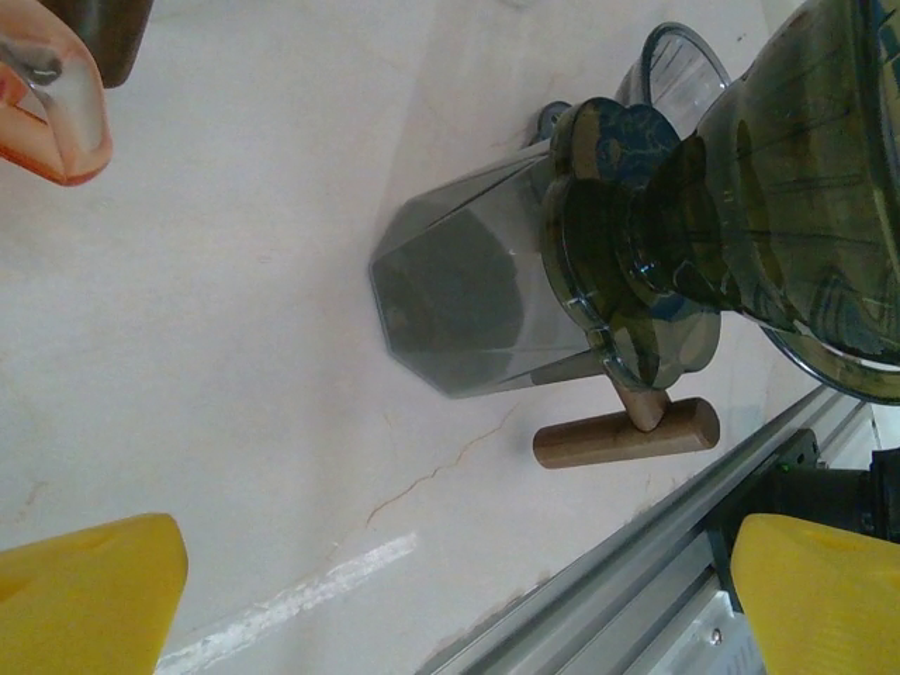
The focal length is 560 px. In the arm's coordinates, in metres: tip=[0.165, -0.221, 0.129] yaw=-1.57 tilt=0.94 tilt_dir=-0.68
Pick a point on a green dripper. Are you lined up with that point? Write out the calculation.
Green dripper: at (803, 184)
Going straight down, the gripper lands at: (229, 508)
Gap right in the picture ≈ 0.051 m
Gap up in the picture ≈ 0.065 m
Picture right, in the arm's axes = (cos(yaw), sin(yaw)) = (cos(-1.57), sin(-1.57)) = (0.001, -1.000)
Picture up, in the arm's axes = (-sin(yaw), cos(yaw)) = (1.000, 0.001)
Move = gap right · picture right + gap up · picture up = 0.051 · (0.001, -1.000) + 0.065 · (1.000, 0.001) = (0.065, -0.051) m
Target = tip + move = (0.165, -0.221) + (0.065, -0.051) = (0.230, -0.272) m
Distance to move = √(0.065² + (-0.051)²) = 0.083 m
Lined up (within 0.02 m)? 0.083 ≥ 0.02, so no
